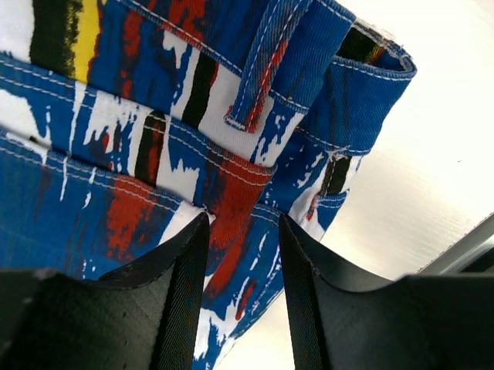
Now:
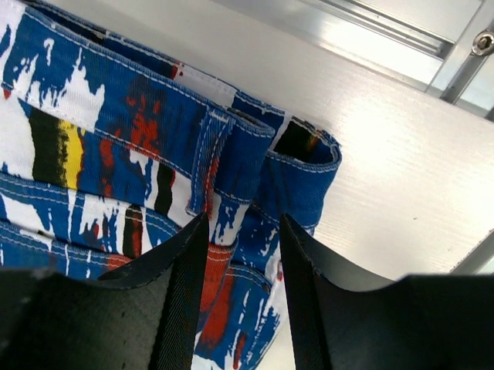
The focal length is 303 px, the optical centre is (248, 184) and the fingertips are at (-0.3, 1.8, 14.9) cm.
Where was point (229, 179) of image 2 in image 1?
[290, 76]
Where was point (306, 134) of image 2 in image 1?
[368, 44]
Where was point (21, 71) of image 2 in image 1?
out of view
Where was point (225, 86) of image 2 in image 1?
out of view
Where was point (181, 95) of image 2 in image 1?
out of view
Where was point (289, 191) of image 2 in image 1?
[348, 106]
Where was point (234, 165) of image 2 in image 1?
[300, 57]
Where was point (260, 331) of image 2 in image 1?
[272, 278]
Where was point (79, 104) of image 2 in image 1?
out of view
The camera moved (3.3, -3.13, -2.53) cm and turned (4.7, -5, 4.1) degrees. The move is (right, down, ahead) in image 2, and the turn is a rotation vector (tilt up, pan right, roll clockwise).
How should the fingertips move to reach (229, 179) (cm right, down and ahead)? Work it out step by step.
Same point in image 1: (290, 76)
Lens distortion: small
Without the rotation = (290, 76) rotated by (-4.7, 5, -4.1) degrees = (309, 98)
Parallax in y = 98 - 179 = -81 px
Pixels from centre = 98 - 184 = -86 px
Depth = (focal length · move down - pixels from centre · move ahead) / parallax = (303 · (-3.13) - (-86) · (-2.53)) / (-81) = (-948.39 - 217.58) / (-81) = -1165.97 / (-81) = 14.4 cm
Right of the camera = (x - centre x) · depth / focal length = (229 - 248) · 14.4 / 303 = -0.9 cm
Down from the camera = (y - centre y) · depth / focal length = (179 - 184) · 14.4 / 303 = -0.2 cm
Offset = (right, down, depth) - fingertips = (-0.9, -0.2, 14.4) - (-0.3, 1.8, 14.9) = (-0.6, -2.0, -0.5) cm
Between the fingers? maybe
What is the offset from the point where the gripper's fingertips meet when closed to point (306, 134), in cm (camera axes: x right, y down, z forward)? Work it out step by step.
Same point in image 1: (368, 44)
Lens distortion: small
Without the rotation = (368, 44) rotated by (-4.7, 5, -4.1) degrees = (385, 60)
Parallax in x = 385 - 306 = 79 px
Pixels from centre = 385 - 248 = 137 px
Depth = (focal length · move right - pixels from centre · move ahead) / parallax = (303 · 3.3 - 137 · (-2.53)) / 79 = (999.9 - (-346.61)) / 79 = 1346.51 / 79 = 17.0 cm
Right of the camera = (x - centre x) · depth / focal length = (306 - 248) · 17.0 / 303 = 3.3 cm
Down from the camera = (y - centre y) · depth / focal length = (134 - 184) · 17.0 / 303 = -2.8 cm
Offset = (right, down, depth) - fingertips = (3.3, -2.8, 17.0) - (-0.3, 1.8, 14.9) = (3.6, -4.6, 2.1) cm
Between the fingers? no
